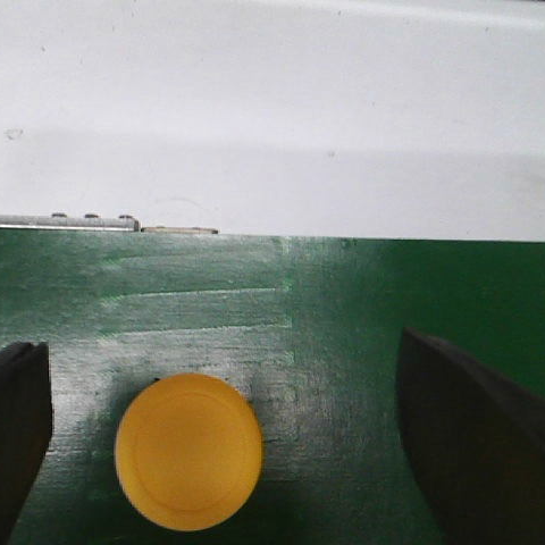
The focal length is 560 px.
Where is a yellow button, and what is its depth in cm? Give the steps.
Pixel: (190, 436)
Edges: (115, 452), (261, 452)
Apparent size = 261 - 115 = 146 px
True size ≈ 4.0 cm
Depth = focal length · true size / apparent size = 560 · 4.0 / 146 = 15.3 cm
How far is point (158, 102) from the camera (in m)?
0.32
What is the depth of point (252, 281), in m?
0.23
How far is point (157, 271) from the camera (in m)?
0.23
